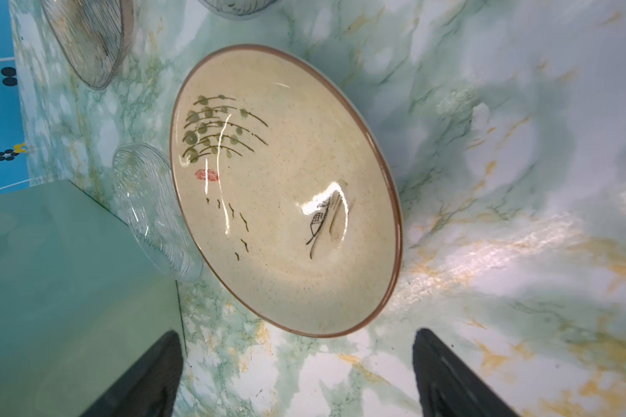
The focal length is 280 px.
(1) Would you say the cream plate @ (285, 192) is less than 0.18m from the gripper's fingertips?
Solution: yes
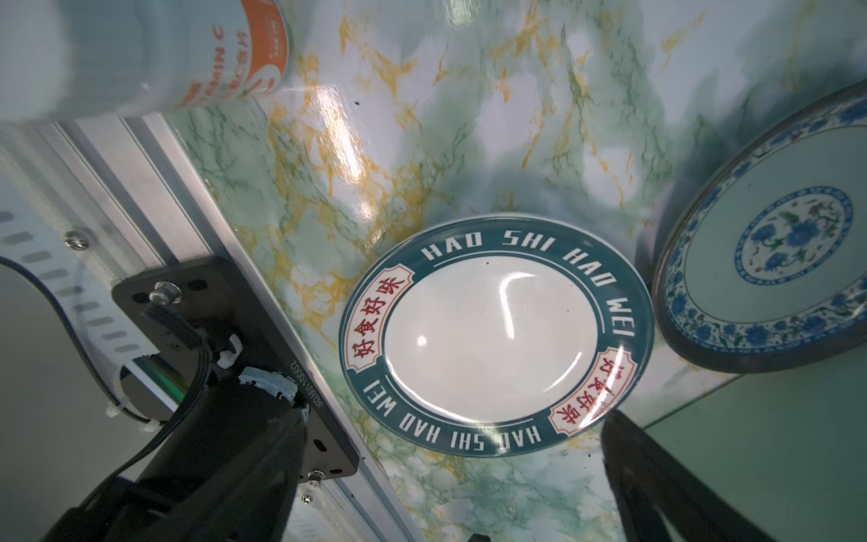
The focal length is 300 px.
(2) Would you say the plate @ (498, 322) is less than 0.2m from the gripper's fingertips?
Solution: yes
